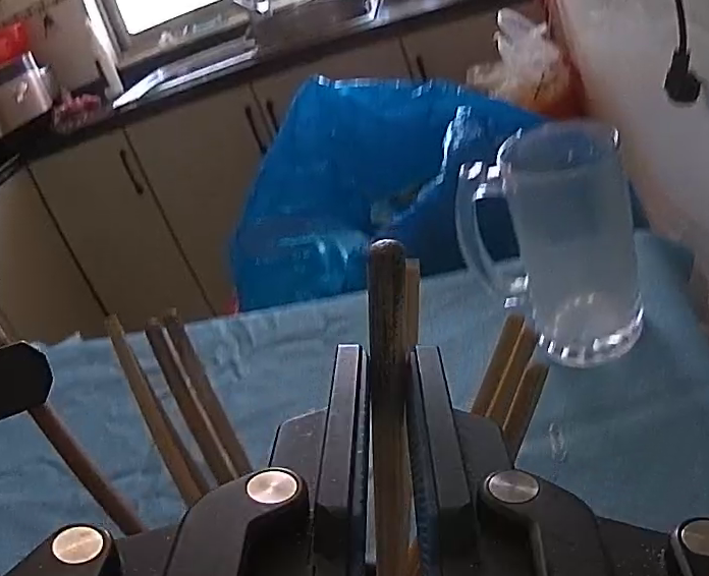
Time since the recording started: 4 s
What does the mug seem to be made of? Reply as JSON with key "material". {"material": "clear glass or plastic"}
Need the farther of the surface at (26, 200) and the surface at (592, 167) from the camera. I think the surface at (26, 200).
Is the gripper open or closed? Closed around a stick
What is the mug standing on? A blue cloth
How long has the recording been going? The recording has been going for 4 seconds.
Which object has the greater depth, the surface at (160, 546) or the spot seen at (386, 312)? The farther one is the spot seen at (386, 312).
